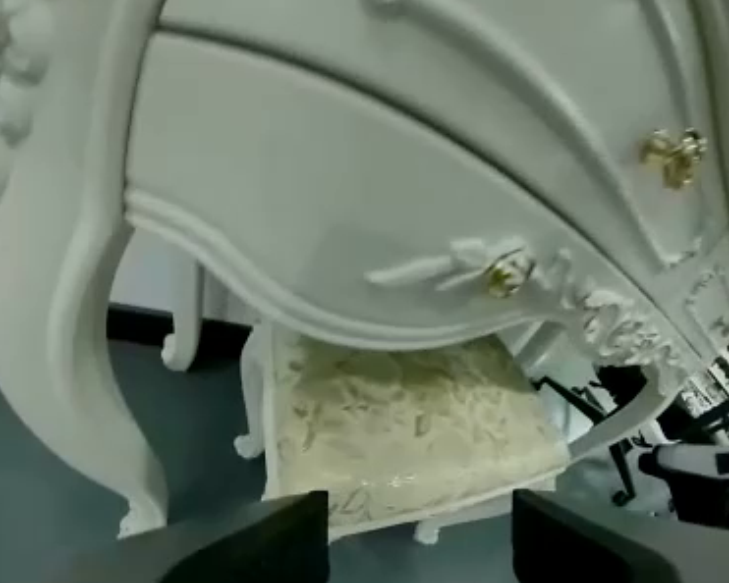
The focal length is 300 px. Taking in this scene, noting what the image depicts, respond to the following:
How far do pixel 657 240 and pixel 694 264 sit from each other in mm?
109

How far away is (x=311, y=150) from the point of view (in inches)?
3.62

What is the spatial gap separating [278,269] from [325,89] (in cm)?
6.2

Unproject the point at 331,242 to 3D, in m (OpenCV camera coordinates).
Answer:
(-0.012, -0.017, 0.108)

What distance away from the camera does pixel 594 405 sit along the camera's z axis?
100.7 centimetres

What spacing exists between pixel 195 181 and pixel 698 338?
0.551 meters

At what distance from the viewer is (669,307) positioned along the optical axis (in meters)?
0.217

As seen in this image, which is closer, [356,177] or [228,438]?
[356,177]

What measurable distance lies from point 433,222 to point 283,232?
5.2cm

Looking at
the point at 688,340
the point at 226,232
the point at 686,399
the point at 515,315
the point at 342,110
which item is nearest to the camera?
the point at 342,110

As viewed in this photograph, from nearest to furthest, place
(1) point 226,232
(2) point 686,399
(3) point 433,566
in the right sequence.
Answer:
(1) point 226,232
(3) point 433,566
(2) point 686,399

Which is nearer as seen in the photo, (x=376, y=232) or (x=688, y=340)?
(x=376, y=232)

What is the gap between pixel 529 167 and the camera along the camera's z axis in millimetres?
100

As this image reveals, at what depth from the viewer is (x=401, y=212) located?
104mm

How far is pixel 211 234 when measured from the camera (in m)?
0.107

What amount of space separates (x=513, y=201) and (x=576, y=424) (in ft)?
4.618

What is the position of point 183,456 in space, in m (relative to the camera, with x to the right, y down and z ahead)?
(-0.366, 0.297, 0.493)

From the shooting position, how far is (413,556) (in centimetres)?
47.0

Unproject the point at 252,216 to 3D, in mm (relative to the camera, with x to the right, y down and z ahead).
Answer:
(-38, -26, 103)

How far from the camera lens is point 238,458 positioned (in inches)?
20.84

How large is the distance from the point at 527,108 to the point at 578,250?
0.090 metres

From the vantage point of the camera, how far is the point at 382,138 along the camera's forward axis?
0.090 meters
